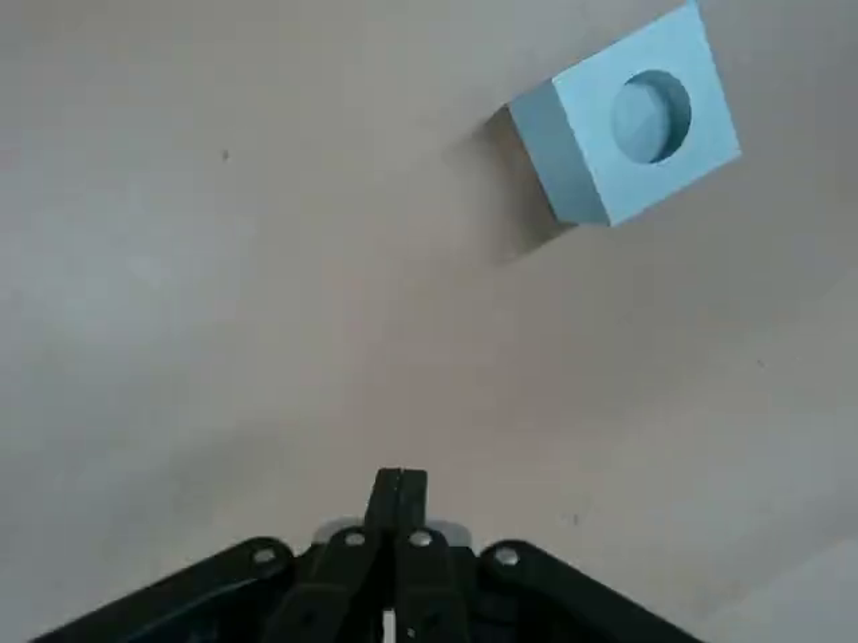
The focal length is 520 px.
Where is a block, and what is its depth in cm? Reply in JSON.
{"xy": [633, 123], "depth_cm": 30.2}
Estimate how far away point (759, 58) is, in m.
0.368
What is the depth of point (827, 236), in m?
0.413
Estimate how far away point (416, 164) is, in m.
0.356
